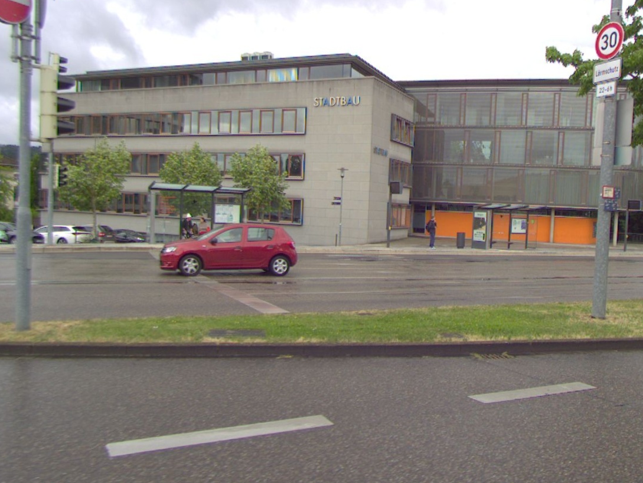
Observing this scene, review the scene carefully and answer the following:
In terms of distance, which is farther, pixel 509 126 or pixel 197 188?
pixel 509 126

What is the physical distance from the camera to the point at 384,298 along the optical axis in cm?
1217

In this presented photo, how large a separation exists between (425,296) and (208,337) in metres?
6.52

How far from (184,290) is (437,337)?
6.66m

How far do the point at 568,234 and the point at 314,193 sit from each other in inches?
946

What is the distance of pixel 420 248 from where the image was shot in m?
30.8

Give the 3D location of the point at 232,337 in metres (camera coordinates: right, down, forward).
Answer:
(-1.06, 1.11, 7.17)

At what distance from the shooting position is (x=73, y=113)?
53.7 metres

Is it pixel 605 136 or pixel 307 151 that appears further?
pixel 307 151

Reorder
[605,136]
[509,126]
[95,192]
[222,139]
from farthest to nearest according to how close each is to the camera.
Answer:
1. [509,126]
2. [222,139]
3. [95,192]
4. [605,136]

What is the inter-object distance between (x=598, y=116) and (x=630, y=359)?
467cm

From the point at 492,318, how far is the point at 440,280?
25.2ft

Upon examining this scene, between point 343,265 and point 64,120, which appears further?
point 343,265

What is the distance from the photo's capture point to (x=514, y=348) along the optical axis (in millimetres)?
7348

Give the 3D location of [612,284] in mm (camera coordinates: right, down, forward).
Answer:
(8678, 1243, 16625)

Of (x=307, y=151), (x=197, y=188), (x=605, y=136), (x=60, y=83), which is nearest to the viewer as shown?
(x=60, y=83)

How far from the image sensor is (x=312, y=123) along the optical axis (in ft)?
140

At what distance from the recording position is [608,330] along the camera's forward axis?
803 cm

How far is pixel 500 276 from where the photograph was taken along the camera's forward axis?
17.9 m

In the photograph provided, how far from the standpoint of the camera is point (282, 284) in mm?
14646

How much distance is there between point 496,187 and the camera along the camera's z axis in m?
50.4

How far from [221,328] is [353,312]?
2.27 m

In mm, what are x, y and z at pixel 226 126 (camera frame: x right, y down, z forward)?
(-7255, -8589, 45950)
